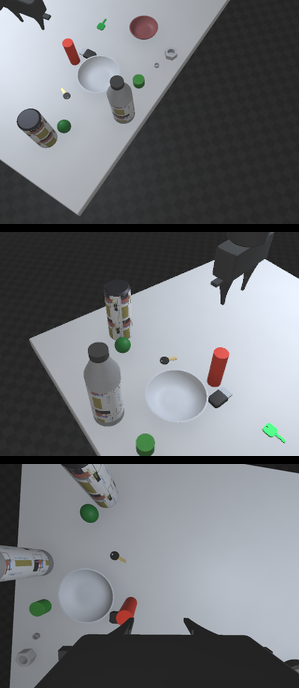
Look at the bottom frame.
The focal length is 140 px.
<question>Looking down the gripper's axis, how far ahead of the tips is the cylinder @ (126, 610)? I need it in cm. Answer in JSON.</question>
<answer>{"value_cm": 8.1}</answer>
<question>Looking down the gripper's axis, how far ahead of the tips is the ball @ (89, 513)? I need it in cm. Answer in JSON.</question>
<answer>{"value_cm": 13.2}</answer>
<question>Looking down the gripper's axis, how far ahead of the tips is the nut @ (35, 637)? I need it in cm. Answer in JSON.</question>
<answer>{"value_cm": 16.5}</answer>
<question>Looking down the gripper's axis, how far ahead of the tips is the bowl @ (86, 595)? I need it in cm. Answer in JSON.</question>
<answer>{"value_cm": 16.3}</answer>
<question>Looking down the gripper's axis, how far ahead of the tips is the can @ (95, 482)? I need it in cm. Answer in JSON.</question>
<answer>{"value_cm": 7.0}</answer>
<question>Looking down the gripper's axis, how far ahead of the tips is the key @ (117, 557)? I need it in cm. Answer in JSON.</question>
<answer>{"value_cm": 16.4}</answer>
